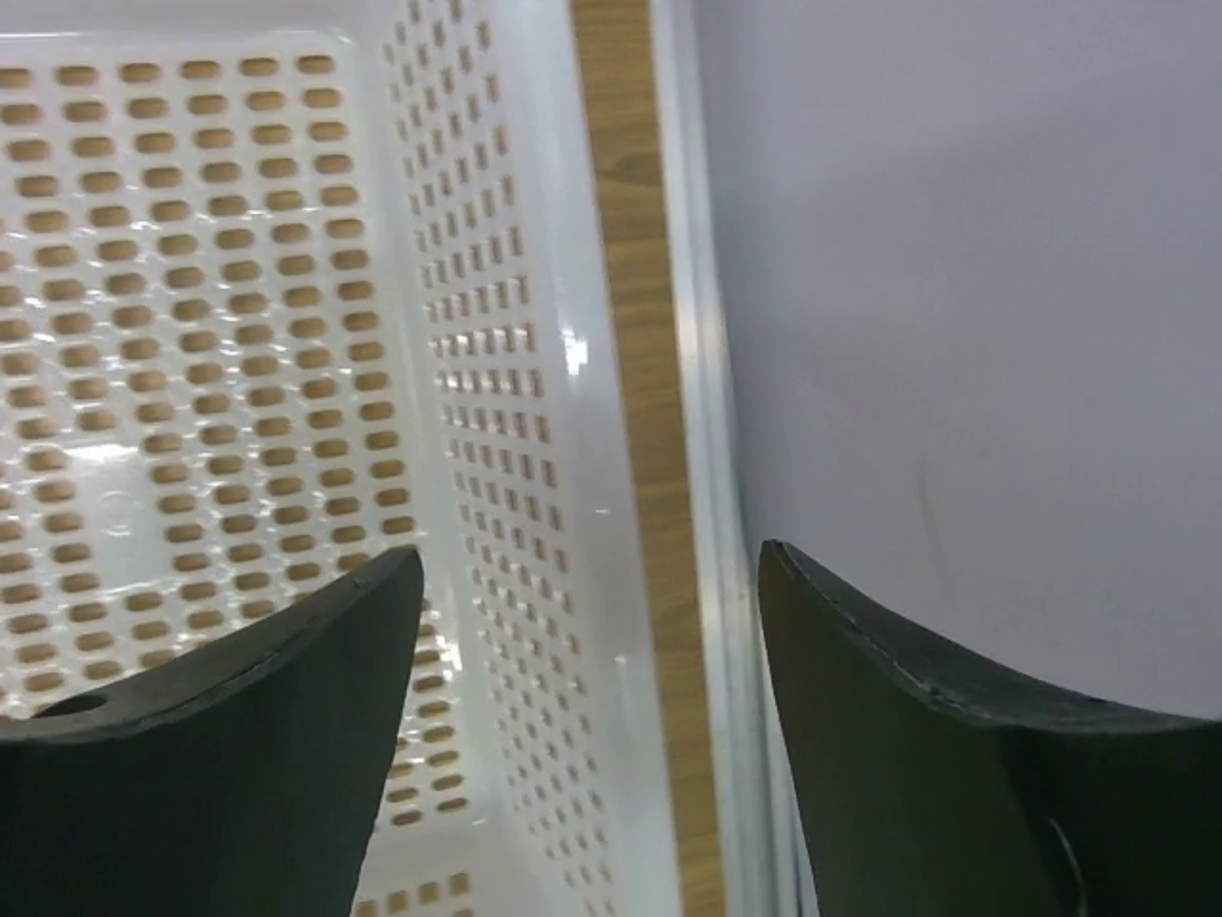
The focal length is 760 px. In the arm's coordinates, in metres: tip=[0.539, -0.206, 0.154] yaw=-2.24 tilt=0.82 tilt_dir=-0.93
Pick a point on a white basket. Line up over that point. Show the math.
White basket: at (308, 329)
Where the gripper would land: (508, 489)
Gap right in the image: about -0.063 m
Gap up in the image: about 0.054 m
Image right, in the arm's axes = (cos(yaw), sin(yaw)) = (cos(-2.24), sin(-2.24)) = (-0.620, -0.784)
Image up, in the arm's axes = (-sin(yaw), cos(yaw)) = (0.784, -0.620)
Move = gap right * image right + gap up * image up = -0.063 * (-0.620, -0.784) + 0.054 * (0.784, -0.620) = (0.081, 0.016) m
Goal = tip + move = (0.539, -0.206) + (0.081, 0.016) = (0.620, -0.190) m
Distance to move = sqrt(0.081^2 + 0.016^2) = 0.083 m
Already lined up (within 0.02 m)? 0.083 >= 0.02, so no
